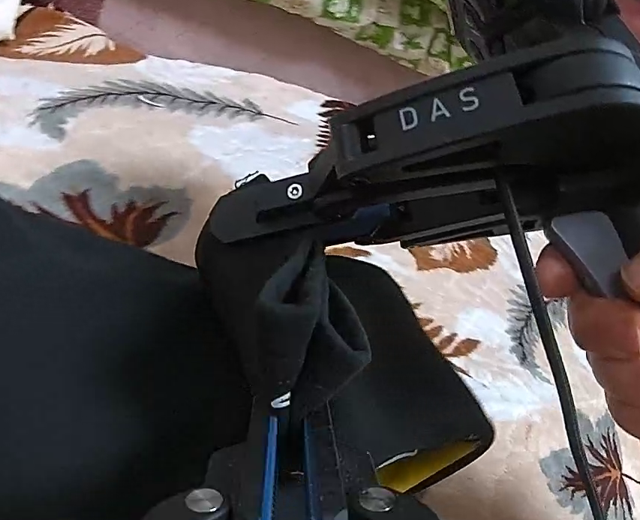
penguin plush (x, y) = Penguin plush not found
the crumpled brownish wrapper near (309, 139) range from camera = No crumpled brownish wrapper visible
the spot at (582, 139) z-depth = 3 in
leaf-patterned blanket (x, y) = (160, 127)
